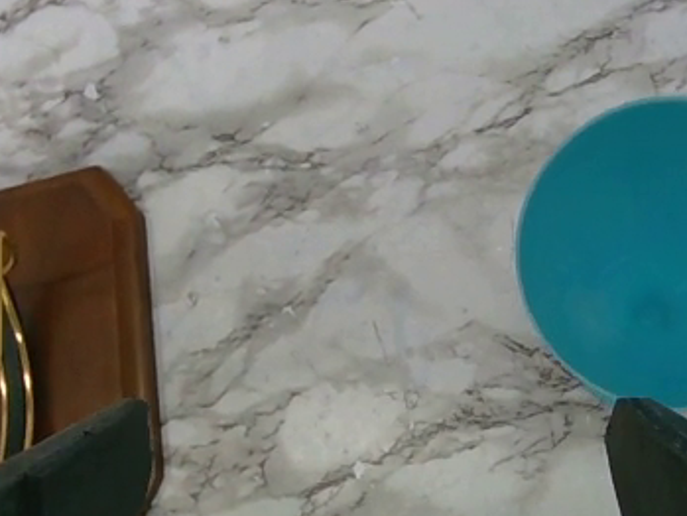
<question>Quick one: depth of the surface at (254,428), in cm? Reply in plain English.</question>
<answer>It's roughly 40.5 centimetres from the lens.</answer>
<question>Between the surface at (195,40) and the surface at (254,428), how far is it, in cm? Reply in plain English.</question>
<answer>The distance is about 23.1 centimetres.</answer>
<question>Please determine how far apart the surface at (168,339) and the surface at (16,34) are. Use cm. Reply in plain English.</question>
<answer>Somewhere around 23.5 centimetres.</answer>
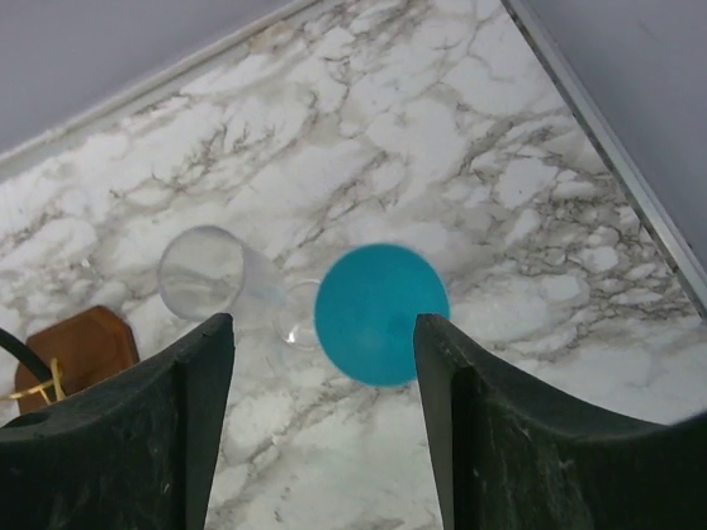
<question>Quick one: depth of the surface at (14,387), in cm? Reply in plain English.</question>
<answer>It's roughly 51.8 centimetres from the lens.</answer>
<question>Between the surface at (240,102) and the surface at (14,387), how far is it, in cm? Reply in plain English.</question>
<answer>The distance is about 38.7 centimetres.</answer>
<question>Please determine how far apart the surface at (585,219) and the surface at (679,103) are. Use cm. Reply in plain English.</question>
<answer>Somewhere around 11.3 centimetres.</answer>
